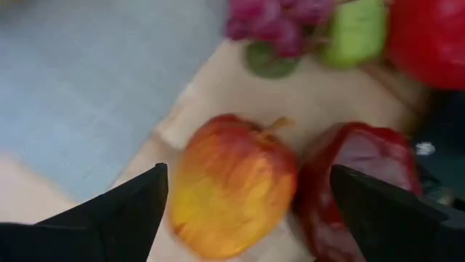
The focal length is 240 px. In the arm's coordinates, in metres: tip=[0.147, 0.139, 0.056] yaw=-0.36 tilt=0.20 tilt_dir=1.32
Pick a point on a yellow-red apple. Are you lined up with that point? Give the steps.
Yellow-red apple: at (230, 185)
Spot straight below the gripper: (251, 163)
Error right in the image ≈ -0.011 m
Error up in the image ≈ -0.013 m
Image right, in the arm's axes = (cos(yaw), sin(yaw)) = (cos(-0.36), sin(-0.36)) = (0.936, -0.352)
Image up, in the arm's axes = (-sin(yaw), cos(yaw)) = (0.352, 0.936)
Move = error right · image right + error up · image up = -0.011 · (0.936, -0.352) + (-0.013) · (0.352, 0.936) = (-0.015, -0.008) m
Target = tip + move = (0.147, 0.139) + (-0.015, -0.008) = (0.132, 0.131) m
Distance to move = √((-0.015)² + (-0.008)²) = 0.017 m
Lined up (within 0.02 m)? 0.017 < 0.02, so yes
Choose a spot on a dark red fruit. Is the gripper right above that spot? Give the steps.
Dark red fruit: at (372, 154)
Spot straight below the gripper: (251, 163)
Error right in the image ≈ 0.071 m
Error up in the image ≈ 0.001 m
Image right, in the arm's axes = (cos(yaw), sin(yaw)) = (cos(-0.36), sin(-0.36)) = (0.936, -0.352)
Image up, in the arm's axes = (-sin(yaw), cos(yaw)) = (0.352, 0.936)
Move = error right · image right + error up · image up = 0.071 · (0.936, -0.352) + 0.001 · (0.352, 0.936) = (0.067, -0.024) m
Target = tip + move = (0.147, 0.139) + (0.067, -0.024) = (0.214, 0.115) m
Distance to move = √(0.067² + (-0.024)²) = 0.071 m
Lined up (within 0.02 m)? 0.071 ≥ 0.02, so no
